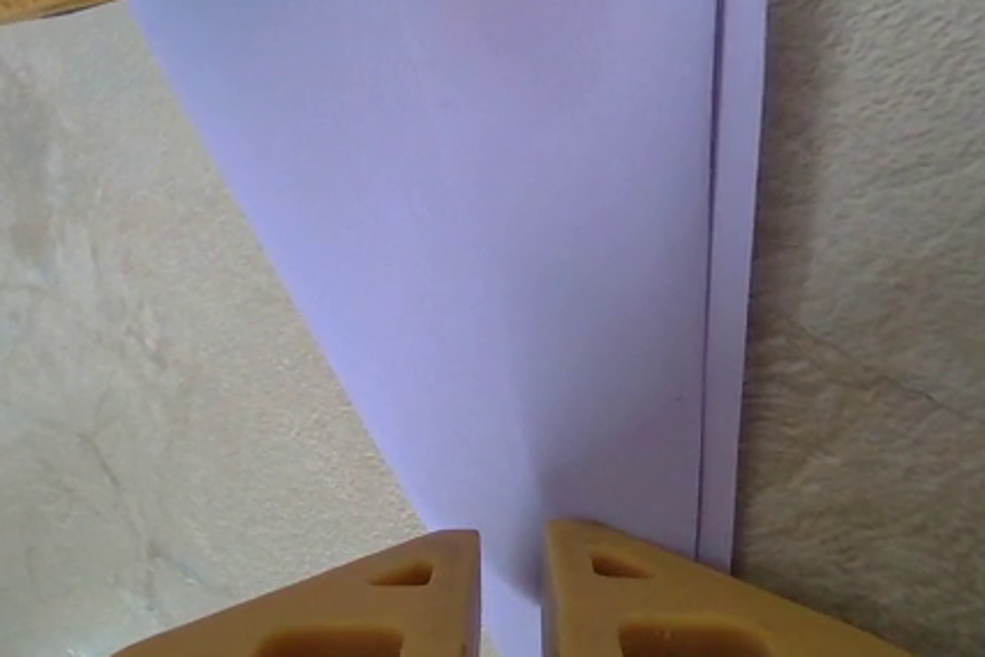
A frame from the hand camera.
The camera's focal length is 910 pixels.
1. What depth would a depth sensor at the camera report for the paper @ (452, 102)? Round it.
The paper @ (452, 102) sits about 4 inches away.
